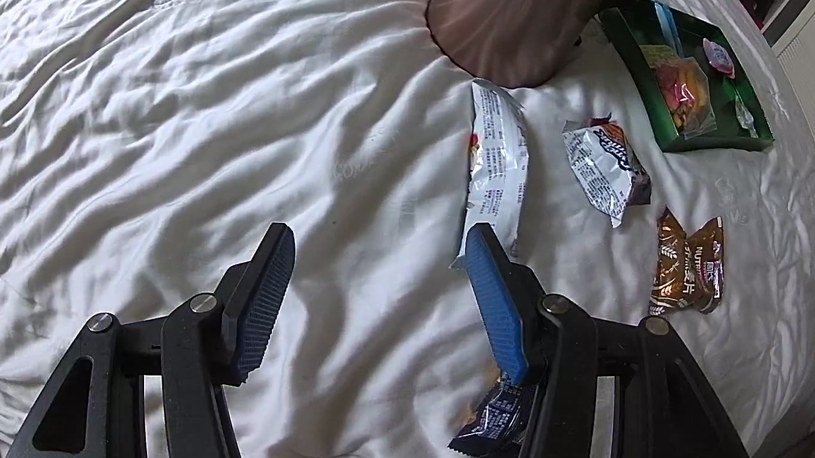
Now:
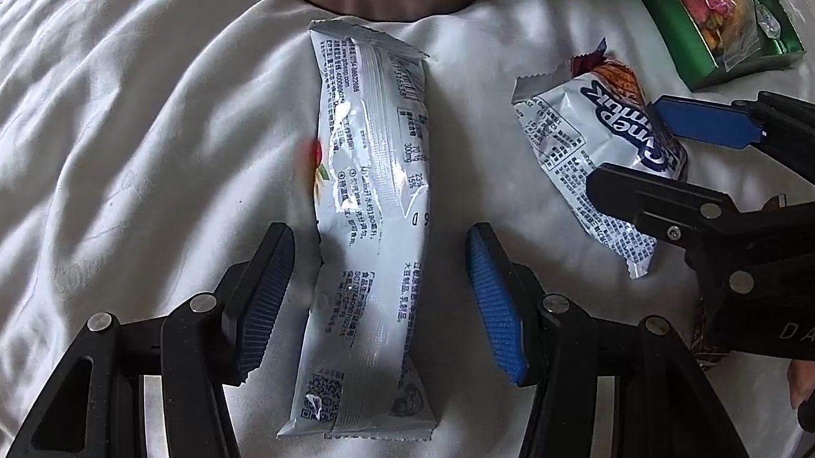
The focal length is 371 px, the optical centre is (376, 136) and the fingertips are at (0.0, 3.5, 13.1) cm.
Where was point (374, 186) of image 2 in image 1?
[503, 157]
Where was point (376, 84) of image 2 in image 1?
[506, 112]
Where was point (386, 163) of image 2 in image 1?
[510, 145]
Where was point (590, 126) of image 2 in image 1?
[596, 147]
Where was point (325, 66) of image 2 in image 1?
[482, 100]
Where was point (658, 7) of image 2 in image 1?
[649, 98]
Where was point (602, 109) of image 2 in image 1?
[602, 141]
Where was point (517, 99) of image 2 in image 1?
[565, 130]
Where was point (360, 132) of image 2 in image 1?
[498, 131]
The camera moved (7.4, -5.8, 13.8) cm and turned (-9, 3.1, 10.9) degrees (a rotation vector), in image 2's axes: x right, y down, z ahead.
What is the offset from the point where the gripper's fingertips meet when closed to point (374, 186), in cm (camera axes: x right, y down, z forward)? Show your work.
In image 1: (503, 157)
Lens distortion: small
Corrected for the turn = (503, 157) rotated by (9, -3.1, -10.9) degrees = (478, 77)
Disparity in y = 77 − 186 = -109 px
Pixels from centre = 77 − 136 = -59 px
Depth = (focal length × move down − pixels from centre × move ahead) / disparity = (371 × (-5.8) − (-59) × 13.8) / (-109) = (-2151.8 − (-814.2)) / (-109) = -1337.6 / (-109) = 12.3 cm
Right of the camera = (x − centre x) × depth / focal length = (374 − 376) × 12.3 / 371 = -0.1 cm
Down from the camera = (y − centre y) × depth / focal length = (186 − 136) × 12.3 / 371 = 1.7 cm
Offset = (right, down, depth) − fingertips = (-0.1, 1.7, 12.3) − (0.0, 3.5, 13.1) = (-0.1, -1.8, -0.8) cm
Is that point where the fingertips would close? no
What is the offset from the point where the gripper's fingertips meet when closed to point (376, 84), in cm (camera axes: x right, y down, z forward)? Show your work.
In image 1: (506, 112)
Lens distortion: too large to triangulate
Depth by eye ≈ 12.3 cm
Right of the camera = (x − centre x) × depth / focal length = (376 − 376) × 12.3 / 371 = 0.0 cm
Down from the camera = (y − centre y) × depth / focal length = (84 − 136) × 12.3 / 371 = -1.7 cm
Offset = (right, down, depth) − fingertips = (0.0, -1.7, 12.3) − (0.0, 3.5, 13.1) = (0.0, -5.2, -0.8) cm
Is that point where the fingertips would close? no
